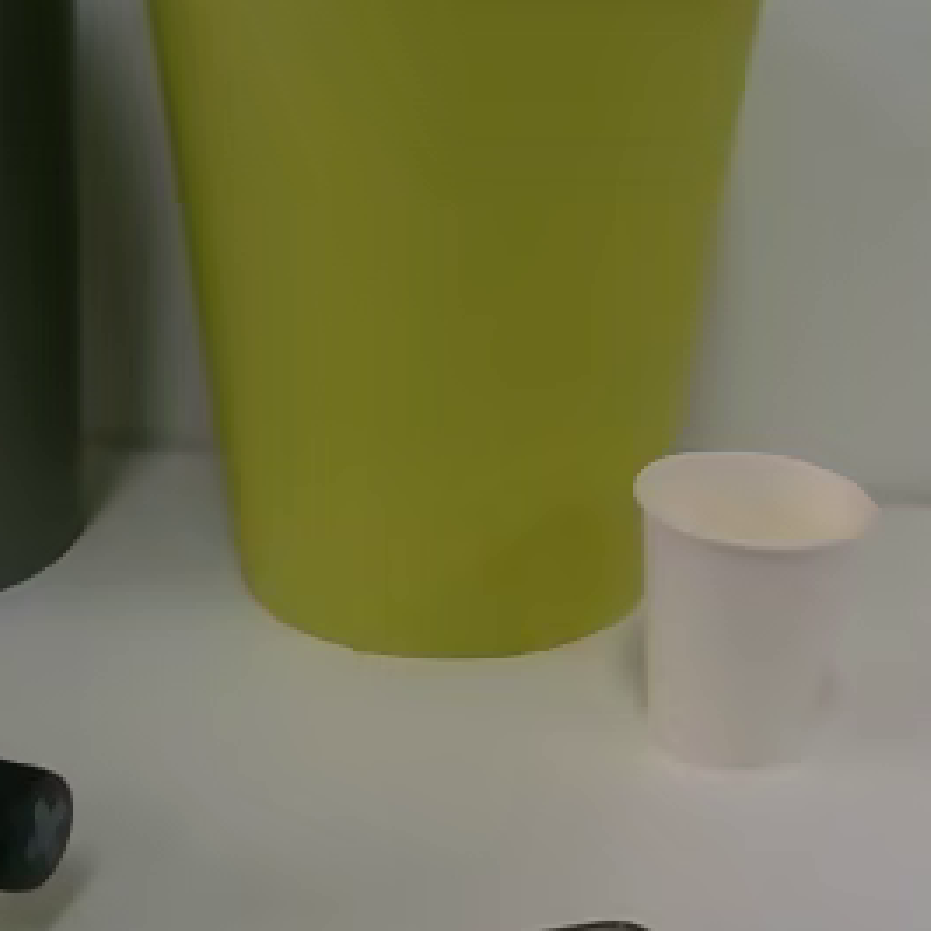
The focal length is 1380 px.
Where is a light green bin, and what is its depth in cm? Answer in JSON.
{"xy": [449, 257], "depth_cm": 39.8}
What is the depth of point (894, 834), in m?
0.408
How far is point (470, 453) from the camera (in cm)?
43.5
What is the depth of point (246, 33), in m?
0.370
